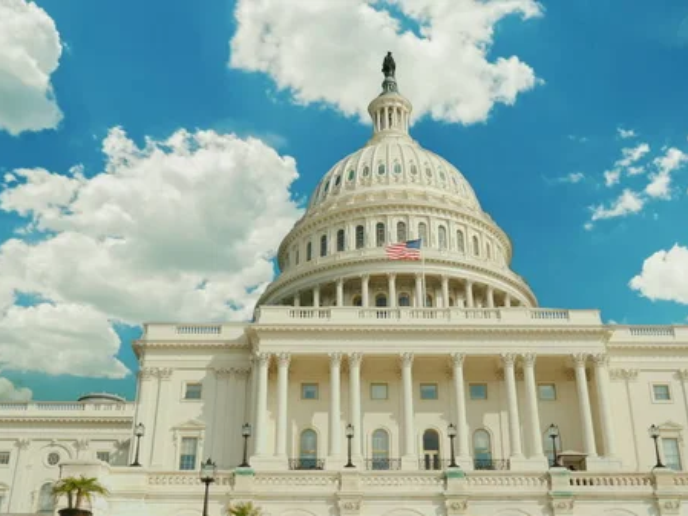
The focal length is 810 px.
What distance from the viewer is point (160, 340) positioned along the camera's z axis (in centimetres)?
6289

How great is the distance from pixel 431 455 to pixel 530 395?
8.31m

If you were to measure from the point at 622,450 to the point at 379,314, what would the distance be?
20203 millimetres

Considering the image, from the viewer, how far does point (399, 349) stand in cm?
5891

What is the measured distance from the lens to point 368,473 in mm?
35578

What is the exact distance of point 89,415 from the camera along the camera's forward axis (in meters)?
72.9

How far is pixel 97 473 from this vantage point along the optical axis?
35476 mm

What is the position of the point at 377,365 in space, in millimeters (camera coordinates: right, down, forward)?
(2520, 8019, 60775)

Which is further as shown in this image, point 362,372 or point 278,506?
point 362,372

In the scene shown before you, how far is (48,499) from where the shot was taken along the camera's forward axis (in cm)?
6952

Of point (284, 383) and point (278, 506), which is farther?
point (284, 383)

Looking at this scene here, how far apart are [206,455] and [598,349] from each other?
2941cm

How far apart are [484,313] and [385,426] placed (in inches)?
441

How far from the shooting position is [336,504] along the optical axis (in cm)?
3523

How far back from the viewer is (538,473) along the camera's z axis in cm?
3544

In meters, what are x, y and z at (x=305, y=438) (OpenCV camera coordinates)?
(-2.79, 13.20, 59.46)

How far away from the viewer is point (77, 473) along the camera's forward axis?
35618 millimetres

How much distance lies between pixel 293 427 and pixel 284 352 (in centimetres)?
566

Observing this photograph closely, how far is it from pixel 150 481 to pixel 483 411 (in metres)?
30.4

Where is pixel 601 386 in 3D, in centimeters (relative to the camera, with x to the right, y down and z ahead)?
(1828, 915, 5752)
